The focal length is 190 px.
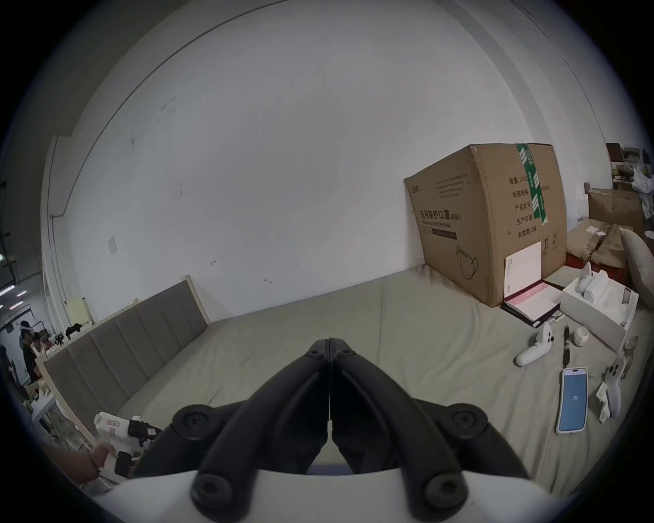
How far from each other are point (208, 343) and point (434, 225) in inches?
50.71

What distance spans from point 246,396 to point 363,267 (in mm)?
849

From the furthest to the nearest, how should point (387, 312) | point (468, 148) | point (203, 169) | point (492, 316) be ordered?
point (203, 169)
point (387, 312)
point (492, 316)
point (468, 148)

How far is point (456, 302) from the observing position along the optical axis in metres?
0.573

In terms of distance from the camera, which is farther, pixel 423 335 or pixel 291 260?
pixel 291 260

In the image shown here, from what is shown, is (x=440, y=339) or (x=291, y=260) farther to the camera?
(x=291, y=260)

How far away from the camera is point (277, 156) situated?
965 millimetres

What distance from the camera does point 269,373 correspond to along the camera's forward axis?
527 mm

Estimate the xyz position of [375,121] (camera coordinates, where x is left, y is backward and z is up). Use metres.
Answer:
(-0.277, -0.888, 0.800)

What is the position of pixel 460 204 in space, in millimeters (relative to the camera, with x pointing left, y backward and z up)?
(-446, -528, 191)

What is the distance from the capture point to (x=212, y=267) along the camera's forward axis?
1.130 metres

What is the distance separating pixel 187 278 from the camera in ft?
3.700

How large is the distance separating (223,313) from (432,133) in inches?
70.06

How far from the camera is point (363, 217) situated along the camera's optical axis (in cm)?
101.6

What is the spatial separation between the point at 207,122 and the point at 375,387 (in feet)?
5.091

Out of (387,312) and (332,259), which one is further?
(332,259)

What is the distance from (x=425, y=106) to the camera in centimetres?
82.9

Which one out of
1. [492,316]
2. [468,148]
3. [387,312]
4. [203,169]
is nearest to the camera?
[468,148]

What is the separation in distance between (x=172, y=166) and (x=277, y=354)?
4.706 feet

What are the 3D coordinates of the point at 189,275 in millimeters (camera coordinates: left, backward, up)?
(978, -1153, -99)

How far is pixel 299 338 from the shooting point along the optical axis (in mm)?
698

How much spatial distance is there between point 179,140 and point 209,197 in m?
0.585

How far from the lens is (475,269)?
0.532 metres
